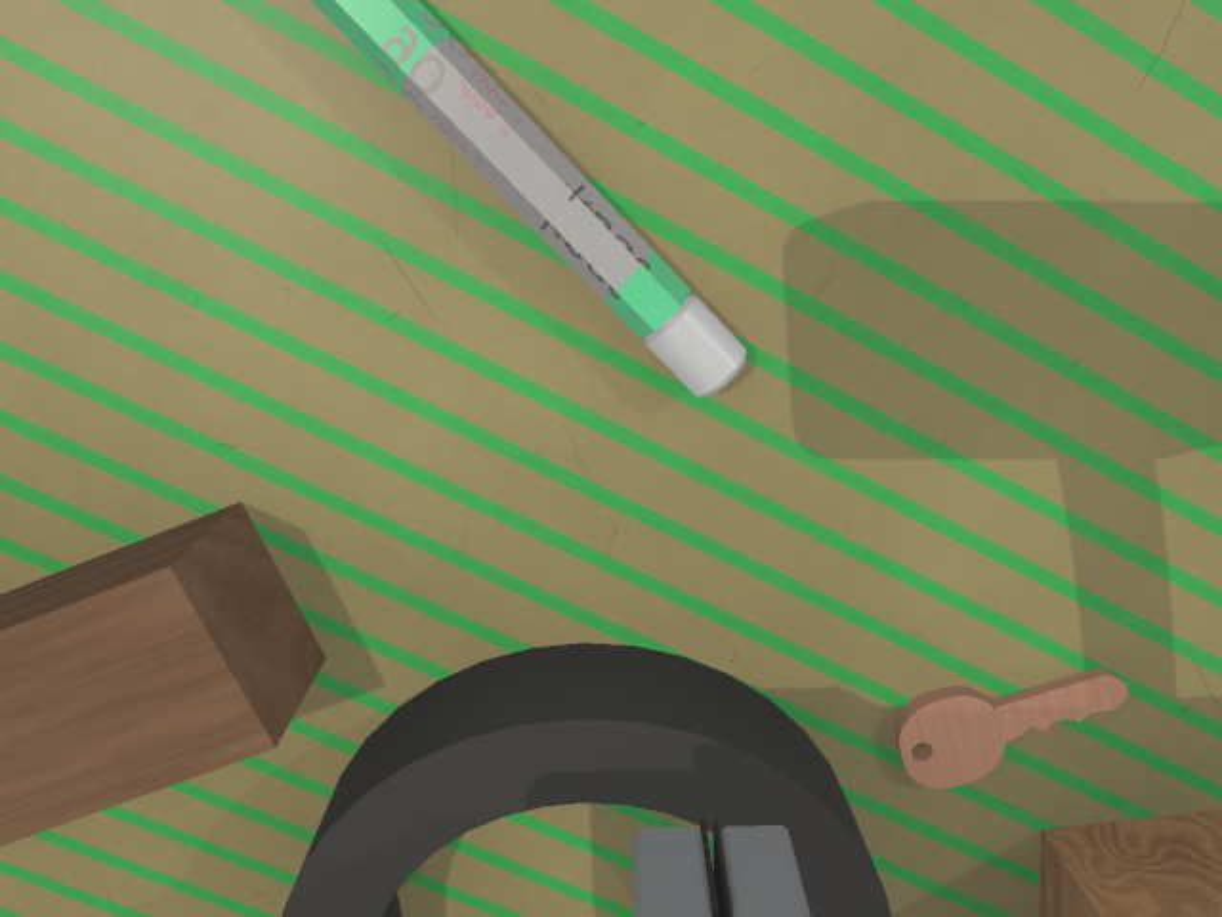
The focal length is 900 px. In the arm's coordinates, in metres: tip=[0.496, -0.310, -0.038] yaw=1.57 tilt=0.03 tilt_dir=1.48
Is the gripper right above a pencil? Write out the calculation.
Pencil: pixel (541, 186)
Where the gripper would land: (690, 754)
Offset right in the picture: about -0.020 m
Offset up in the picture: about 0.087 m
Picture right, in the arm's axes = (cos(yaw), sin(yaw)) = (cos(1.57), sin(1.57)) = (0.001, 1.000)
Picture up, in the arm's axes = (-sin(yaw), cos(yaw)) = (-1.000, 0.001)
Move = offset right * picture right + offset up * picture up = -0.020 * (0.001, 1.000) + 0.087 * (-1.000, 0.001) = (-0.087, -0.020) m
Goal = tip + move = (0.496, -0.310) + (-0.087, -0.020) = (0.409, -0.330) m
Length of the move = sqrt((-0.087)^2 + (-0.020)^2) = 0.089 m
Lined up (within 0.02 m)? 0.089 >= 0.02, so no
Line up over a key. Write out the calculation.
Key: pixel (986, 726)
Where the gripper would land: (690, 754)
Offset right in the picture: about 0.056 m
Offset up in the picture: about -0.011 m, ignoring height (the point only appears above the landing spot because of the viewpoint)
Picture right, in the arm's axes = (cos(yaw), sin(yaw)) = (cos(1.57), sin(1.57)) = (0.001, 1.000)
Picture up, in the arm's axes = (-sin(yaw), cos(yaw)) = (-1.000, 0.001)
Move = offset right * picture right + offset up * picture up = 0.056 * (0.001, 1.000) + (-0.011) * (-1.000, 0.001) = (0.011, 0.056) m
Goal = tip + move = (0.496, -0.310) + (0.011, 0.056) = (0.507, -0.254) m
Length of the move = sqrt(0.011^2 + 0.056^2) = 0.057 m
Lined up before the move (within 0.02 m)? 0.057 >= 0.02, so no
